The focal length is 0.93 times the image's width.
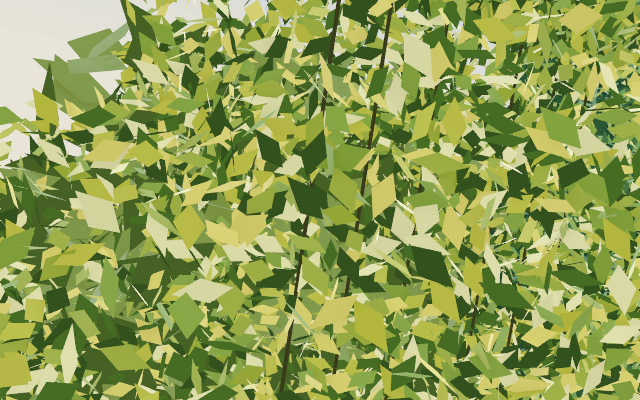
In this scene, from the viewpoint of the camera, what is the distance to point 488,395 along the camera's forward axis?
195.3cm

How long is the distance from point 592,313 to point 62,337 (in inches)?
38.65

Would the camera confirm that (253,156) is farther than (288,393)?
No

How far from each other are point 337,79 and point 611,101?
25.50 inches

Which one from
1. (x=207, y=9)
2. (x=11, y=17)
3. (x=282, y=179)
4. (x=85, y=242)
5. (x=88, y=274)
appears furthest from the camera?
(x=11, y=17)

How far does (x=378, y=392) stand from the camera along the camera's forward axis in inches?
49.38

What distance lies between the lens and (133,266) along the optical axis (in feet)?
4.774

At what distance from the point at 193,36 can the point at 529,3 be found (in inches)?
33.39

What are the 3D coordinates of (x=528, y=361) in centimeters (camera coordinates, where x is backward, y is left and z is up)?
(-107.7, -37.4, -29.0)

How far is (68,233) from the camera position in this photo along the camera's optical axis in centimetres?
140.8

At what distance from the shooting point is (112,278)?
0.673 m

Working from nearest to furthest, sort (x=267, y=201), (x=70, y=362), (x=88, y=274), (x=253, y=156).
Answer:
(x=70, y=362) → (x=267, y=201) → (x=253, y=156) → (x=88, y=274)

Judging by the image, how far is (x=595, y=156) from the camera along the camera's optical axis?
46.15 inches

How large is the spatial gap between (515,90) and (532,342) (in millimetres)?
651

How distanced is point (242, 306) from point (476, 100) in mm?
769

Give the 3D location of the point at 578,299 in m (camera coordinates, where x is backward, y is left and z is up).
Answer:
(-1.236, -0.532, -0.205)

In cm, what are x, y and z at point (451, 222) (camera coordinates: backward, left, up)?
(-90.7, -19.9, -3.4)

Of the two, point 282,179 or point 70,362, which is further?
point 282,179

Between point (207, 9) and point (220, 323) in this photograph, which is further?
point (220, 323)

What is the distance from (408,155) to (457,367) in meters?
0.384

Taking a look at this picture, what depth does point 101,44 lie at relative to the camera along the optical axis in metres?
1.558

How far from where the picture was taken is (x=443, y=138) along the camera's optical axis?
1318 mm

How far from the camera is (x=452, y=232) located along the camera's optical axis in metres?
0.907
